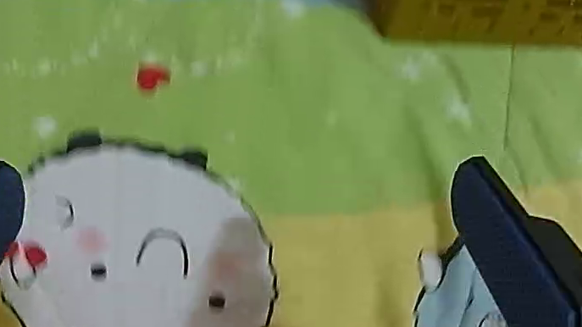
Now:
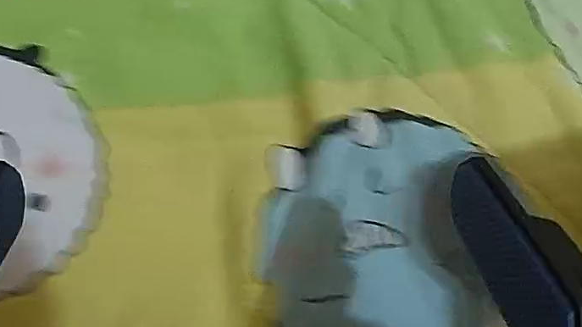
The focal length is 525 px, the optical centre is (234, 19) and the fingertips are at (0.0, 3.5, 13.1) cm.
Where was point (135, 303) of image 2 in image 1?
out of view
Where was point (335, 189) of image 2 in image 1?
[468, 286]
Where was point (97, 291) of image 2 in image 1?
out of view
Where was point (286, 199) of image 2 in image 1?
[428, 296]
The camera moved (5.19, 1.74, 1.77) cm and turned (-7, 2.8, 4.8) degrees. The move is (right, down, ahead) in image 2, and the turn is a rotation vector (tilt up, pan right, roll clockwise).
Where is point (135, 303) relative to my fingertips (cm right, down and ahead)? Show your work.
Match in image 1: out of view, so can't triangulate
Estimated depth: about 12.6 cm
Right of the camera: about -2.7 cm
Down from the camera: about 7.7 cm
From the fingertips = (right, down, depth) - fingertips = (-2.7, 7.7, 12.6) - (0.0, 3.5, 13.1) = (-2.7, 4.2, -0.5) cm
Between the fingers? no
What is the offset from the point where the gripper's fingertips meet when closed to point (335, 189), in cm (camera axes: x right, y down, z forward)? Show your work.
Match in image 1: (468, 286)
Lens distortion: too large to triangulate
Estimated depth: about 15.5 cm
Right of the camera: about 3.1 cm
Down from the camera: about 5.3 cm
From the fingertips = (right, down, depth) - fingertips = (3.1, 5.3, 15.5) - (0.0, 3.5, 13.1) = (3.1, 1.8, 2.4) cm
Between the fingers? no
